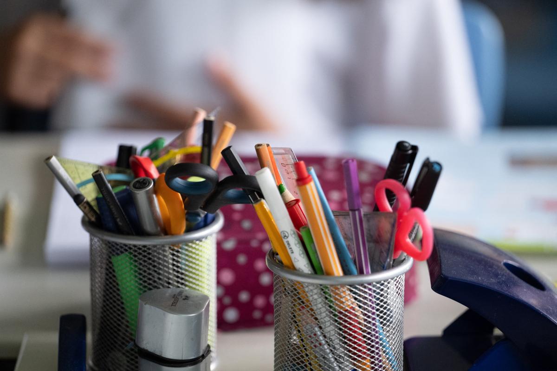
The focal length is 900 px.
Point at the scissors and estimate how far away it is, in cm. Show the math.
Position in the image: (208, 187)
Edge pixels: (164, 179), (260, 191)
Span in the image = sqrt((260 - 164)^2 + (191 - 179)^2) = 97 px
Actual span: about 5.6 cm
Depth = focal length * actual span / span in the image = 900 * 5.6 / 97 = 52.0 cm
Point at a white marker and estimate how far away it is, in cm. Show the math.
Position in the image: (283, 220)
Edge pixels: (261, 169), (306, 272)
Span in the image = sqrt((306 - 261)^2 + (272 - 169)^2) = 112 px
Actual span: about 6.1 cm
Depth = focal length * actual span / span in the image = 900 * 6.1 / 112 = 49.0 cm
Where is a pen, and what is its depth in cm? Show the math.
Position in the image: (259, 208)
Edge pixels: (227, 147), (292, 268)
Span in the image = sqrt((292 - 227)^2 + (268 - 147)^2) = 137 px
Actual span: about 7.8 cm
Depth = focal length * actual span / span in the image = 900 * 7.8 / 137 = 51.2 cm
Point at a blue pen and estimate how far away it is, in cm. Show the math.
Position in the image: (334, 229)
Edge pixels: (309, 167), (351, 273)
Span in the image = sqrt((351 - 309)^2 + (273 - 167)^2) = 114 px
Actual span: about 6.3 cm
Depth = focal length * actual span / span in the image = 900 * 6.3 / 114 = 49.7 cm
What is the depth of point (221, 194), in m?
0.523
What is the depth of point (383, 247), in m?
0.504
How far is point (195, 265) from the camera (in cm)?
57.5
